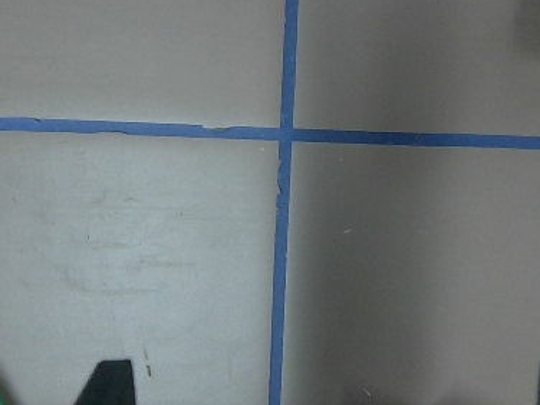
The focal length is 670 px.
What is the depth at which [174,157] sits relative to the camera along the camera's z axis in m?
0.512

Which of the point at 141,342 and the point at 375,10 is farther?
the point at 141,342

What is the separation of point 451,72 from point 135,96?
237 mm

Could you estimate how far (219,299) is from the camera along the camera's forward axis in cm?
52.7

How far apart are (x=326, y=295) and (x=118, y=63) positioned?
0.776 feet

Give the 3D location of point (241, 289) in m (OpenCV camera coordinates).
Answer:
(-0.022, 0.068, 0.525)

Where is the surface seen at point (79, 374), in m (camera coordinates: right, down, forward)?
(-0.151, 0.137, 0.537)

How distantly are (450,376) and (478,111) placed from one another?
21.1 cm

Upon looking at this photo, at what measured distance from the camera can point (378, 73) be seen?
1.646ft

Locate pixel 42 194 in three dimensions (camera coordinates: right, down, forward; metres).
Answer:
(-0.174, -0.006, 0.518)

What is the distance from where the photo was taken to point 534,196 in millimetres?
513

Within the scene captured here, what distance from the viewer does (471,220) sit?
1.692 ft

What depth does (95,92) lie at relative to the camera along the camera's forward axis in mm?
507

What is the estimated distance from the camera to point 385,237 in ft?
1.701

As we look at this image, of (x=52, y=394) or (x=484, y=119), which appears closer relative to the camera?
(x=484, y=119)

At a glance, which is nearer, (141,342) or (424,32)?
(424,32)

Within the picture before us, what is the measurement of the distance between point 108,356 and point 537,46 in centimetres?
40.8

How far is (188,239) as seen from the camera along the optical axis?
0.521m

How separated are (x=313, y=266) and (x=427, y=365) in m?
0.122

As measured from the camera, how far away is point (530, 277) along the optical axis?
0.521 m

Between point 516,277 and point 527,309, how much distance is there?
2.8cm
